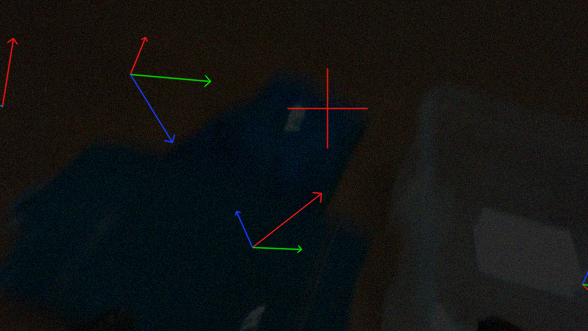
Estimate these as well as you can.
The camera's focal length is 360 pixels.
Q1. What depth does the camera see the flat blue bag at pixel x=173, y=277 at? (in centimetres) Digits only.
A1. 30.4

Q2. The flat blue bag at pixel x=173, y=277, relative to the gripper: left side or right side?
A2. left

